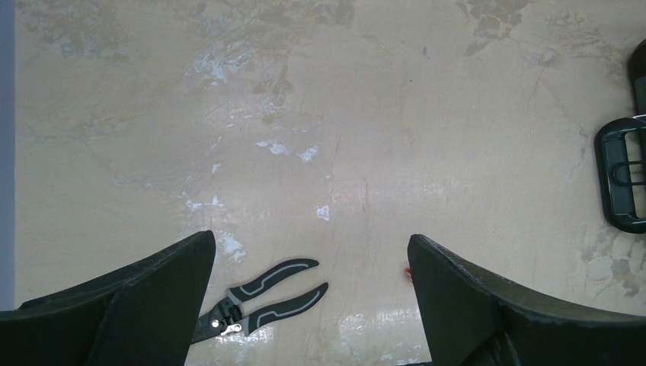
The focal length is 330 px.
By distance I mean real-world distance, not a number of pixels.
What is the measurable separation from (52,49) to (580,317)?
509 millimetres

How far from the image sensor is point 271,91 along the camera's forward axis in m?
0.387

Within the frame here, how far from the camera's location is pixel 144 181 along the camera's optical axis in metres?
0.368

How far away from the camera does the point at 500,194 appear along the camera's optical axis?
39.8cm

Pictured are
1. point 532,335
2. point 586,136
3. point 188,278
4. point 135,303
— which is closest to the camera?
point 532,335

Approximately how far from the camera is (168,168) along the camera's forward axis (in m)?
0.371

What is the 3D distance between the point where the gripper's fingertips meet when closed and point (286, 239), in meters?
0.234

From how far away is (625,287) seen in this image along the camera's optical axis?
1.316ft

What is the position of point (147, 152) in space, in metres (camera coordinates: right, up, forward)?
(-0.204, 0.036, 0.371)

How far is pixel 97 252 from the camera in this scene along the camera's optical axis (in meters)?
0.359

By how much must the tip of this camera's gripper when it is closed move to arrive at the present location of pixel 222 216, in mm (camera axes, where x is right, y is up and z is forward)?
(-111, -12, 224)

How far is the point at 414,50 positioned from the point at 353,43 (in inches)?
3.03

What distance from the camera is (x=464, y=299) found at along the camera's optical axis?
8.8 cm

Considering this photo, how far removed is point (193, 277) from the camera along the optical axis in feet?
0.401

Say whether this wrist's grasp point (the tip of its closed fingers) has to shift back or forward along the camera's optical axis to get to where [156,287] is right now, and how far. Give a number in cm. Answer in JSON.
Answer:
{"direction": "back", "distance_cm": 5.2}

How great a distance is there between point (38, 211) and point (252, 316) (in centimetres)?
26.3

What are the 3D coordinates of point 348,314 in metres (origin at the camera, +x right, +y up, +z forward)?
(0.024, -0.148, 0.374)

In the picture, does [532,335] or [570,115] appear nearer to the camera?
[532,335]

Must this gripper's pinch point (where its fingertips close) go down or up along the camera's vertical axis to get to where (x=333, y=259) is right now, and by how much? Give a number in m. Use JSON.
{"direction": "down", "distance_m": 0.062}

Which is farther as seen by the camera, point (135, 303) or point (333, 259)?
point (333, 259)

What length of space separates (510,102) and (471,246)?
7.34 inches

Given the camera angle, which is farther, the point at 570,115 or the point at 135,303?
the point at 570,115

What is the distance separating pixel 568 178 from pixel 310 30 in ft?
1.206

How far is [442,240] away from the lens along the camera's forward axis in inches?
15.31

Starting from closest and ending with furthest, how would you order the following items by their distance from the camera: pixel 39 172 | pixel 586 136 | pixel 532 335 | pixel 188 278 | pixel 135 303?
pixel 532 335, pixel 135 303, pixel 188 278, pixel 39 172, pixel 586 136

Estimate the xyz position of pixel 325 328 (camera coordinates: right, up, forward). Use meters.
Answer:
(-0.002, -0.163, 0.371)

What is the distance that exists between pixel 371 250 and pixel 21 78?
1.448 ft
